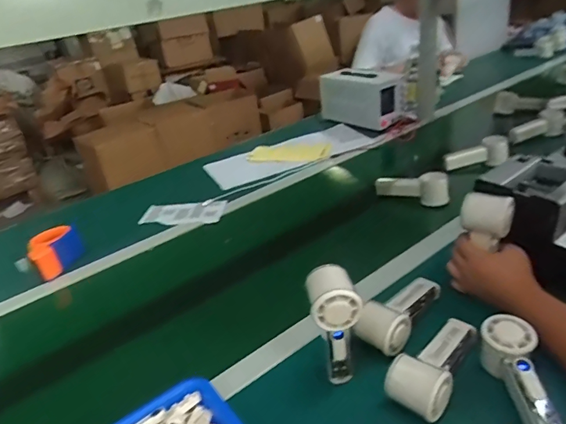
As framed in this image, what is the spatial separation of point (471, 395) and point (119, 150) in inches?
82.89

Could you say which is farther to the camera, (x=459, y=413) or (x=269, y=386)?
(x=269, y=386)

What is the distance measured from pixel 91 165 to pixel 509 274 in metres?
2.33

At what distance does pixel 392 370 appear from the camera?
50.7cm

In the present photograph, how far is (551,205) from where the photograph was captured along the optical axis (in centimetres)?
58.5

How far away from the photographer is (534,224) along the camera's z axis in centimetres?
60.1

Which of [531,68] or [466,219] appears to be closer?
[466,219]

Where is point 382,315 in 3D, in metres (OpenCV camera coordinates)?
(0.133, 0.138, 0.578)

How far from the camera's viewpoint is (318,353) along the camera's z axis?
0.61 metres

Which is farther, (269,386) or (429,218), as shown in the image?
(429,218)

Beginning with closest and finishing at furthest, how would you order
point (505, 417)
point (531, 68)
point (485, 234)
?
point (505, 417), point (485, 234), point (531, 68)

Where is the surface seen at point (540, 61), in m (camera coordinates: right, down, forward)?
(1.214, -0.707, 2.041)

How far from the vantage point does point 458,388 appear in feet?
1.75

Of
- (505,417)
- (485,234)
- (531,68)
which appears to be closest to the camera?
(505,417)

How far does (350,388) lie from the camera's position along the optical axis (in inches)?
23.74

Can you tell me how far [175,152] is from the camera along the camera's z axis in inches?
81.04

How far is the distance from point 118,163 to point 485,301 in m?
2.05

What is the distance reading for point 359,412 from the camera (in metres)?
0.60

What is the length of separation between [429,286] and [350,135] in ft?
2.38

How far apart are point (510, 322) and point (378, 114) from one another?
899mm

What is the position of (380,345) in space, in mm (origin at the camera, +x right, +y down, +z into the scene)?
(127, 174, 564)

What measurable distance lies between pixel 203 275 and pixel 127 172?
1.39 meters

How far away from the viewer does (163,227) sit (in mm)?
982
